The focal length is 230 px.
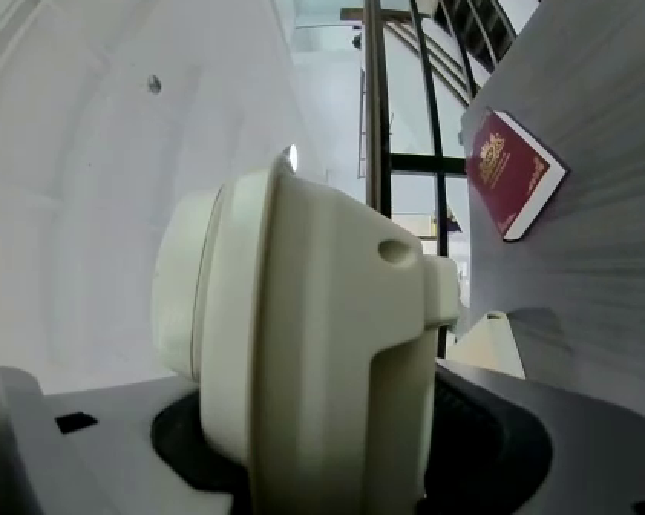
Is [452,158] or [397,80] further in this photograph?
[397,80]

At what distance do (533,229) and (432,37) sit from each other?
3498 mm

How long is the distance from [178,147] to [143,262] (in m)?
1.739

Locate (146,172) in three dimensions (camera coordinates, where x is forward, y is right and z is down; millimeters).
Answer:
(2545, -2308, -1063)

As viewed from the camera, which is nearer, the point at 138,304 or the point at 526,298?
the point at 526,298

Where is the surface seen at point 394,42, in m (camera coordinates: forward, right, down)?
(2.244, 0.882, -2.840)

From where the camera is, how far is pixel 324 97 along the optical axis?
437.7 cm

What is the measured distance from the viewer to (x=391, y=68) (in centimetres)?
230.7

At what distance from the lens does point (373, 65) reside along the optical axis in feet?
2.312

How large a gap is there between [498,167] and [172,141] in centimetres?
387.9

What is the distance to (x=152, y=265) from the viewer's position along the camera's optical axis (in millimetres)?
2845

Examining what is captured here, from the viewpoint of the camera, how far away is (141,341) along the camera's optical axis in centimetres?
261.3

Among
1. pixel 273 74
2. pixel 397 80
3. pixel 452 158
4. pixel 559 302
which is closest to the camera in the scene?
pixel 559 302

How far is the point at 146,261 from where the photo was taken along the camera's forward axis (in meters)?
2.736

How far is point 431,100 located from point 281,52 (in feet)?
12.319

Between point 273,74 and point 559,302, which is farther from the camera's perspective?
point 273,74

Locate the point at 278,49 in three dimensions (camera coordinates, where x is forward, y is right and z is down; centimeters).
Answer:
(292.4, -79.9, -331.0)

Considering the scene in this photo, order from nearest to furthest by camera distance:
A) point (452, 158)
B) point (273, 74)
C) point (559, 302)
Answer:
point (559, 302) < point (452, 158) < point (273, 74)

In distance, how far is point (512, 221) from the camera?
308 mm

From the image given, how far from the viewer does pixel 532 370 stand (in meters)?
0.281

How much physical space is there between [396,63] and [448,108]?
0.906 m

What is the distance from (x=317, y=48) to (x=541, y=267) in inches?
216.50

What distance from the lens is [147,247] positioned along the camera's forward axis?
275.8 cm
